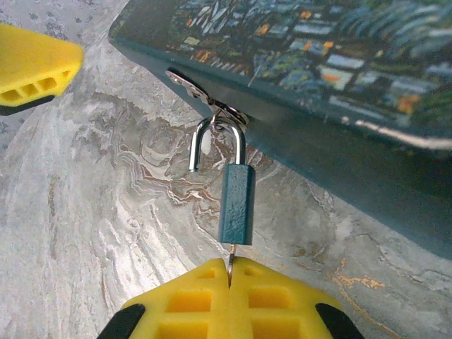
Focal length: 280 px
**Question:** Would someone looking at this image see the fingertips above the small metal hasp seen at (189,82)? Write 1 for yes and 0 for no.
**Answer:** 0

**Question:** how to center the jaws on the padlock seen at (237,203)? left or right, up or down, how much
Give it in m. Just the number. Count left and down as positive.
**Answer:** (-0.002, -0.026)

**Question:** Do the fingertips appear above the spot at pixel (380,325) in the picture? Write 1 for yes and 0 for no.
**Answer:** 1

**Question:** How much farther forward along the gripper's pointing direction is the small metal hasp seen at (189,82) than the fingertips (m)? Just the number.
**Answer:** 0.031

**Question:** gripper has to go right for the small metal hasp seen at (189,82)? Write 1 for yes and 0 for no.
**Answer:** 0

